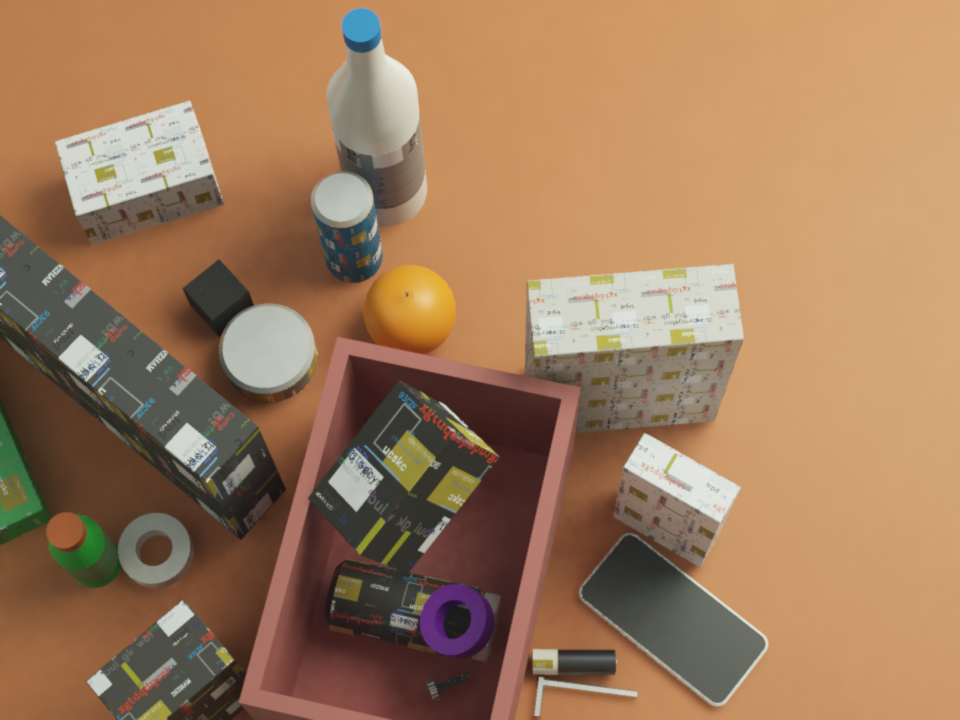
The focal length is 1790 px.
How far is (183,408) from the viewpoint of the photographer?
1403 mm

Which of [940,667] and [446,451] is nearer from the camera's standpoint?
[446,451]

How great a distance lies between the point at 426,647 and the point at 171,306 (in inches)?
15.84

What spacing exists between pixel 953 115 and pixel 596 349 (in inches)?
20.25

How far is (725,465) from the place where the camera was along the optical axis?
1.575 meters

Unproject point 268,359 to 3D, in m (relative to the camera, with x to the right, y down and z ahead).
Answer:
(-0.187, 0.000, 1.577)

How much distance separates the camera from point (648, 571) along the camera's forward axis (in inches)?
60.46

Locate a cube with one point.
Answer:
(217, 296)

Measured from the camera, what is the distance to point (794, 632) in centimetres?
152.4

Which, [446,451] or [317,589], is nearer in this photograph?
[446,451]

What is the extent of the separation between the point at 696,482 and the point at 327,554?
0.337 m

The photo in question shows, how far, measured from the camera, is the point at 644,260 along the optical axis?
5.384ft

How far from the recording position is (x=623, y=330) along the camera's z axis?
1.393 metres

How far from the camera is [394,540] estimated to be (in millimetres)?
1367

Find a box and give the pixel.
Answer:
[637,343]

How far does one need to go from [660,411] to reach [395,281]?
0.257 metres

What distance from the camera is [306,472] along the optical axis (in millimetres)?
1402

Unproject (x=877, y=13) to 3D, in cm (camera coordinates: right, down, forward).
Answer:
(38.3, -33.4, 172.3)

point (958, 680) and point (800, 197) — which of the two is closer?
point (958, 680)
